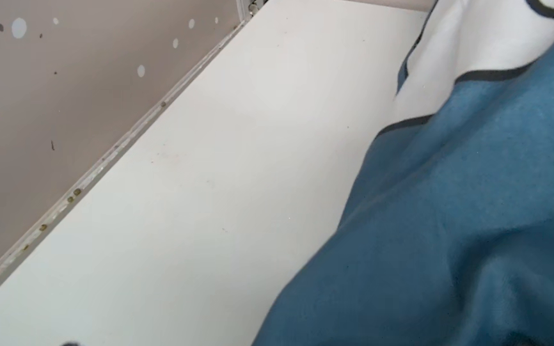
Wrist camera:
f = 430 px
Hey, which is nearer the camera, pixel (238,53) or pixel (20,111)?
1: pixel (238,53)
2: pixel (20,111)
2
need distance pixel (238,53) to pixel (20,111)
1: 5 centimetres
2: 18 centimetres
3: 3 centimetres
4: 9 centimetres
2
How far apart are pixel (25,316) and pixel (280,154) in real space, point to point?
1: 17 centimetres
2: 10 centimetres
1
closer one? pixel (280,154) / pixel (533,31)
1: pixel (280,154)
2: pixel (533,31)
2
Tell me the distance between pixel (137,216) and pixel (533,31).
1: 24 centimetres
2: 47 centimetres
1
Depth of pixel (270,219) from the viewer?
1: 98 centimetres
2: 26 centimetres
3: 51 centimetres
2
